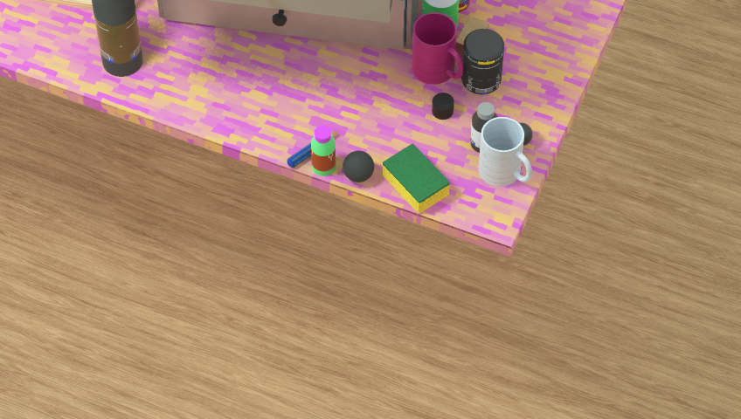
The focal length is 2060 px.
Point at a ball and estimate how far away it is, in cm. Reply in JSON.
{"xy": [358, 166], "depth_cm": 365.8}
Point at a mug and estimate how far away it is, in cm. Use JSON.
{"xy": [502, 153], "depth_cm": 361.0}
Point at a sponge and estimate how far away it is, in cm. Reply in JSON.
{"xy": [415, 178], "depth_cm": 365.7}
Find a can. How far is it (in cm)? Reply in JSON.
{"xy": [482, 61], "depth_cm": 372.3}
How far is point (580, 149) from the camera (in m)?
4.599
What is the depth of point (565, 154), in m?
4.593
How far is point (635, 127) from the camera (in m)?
4.634
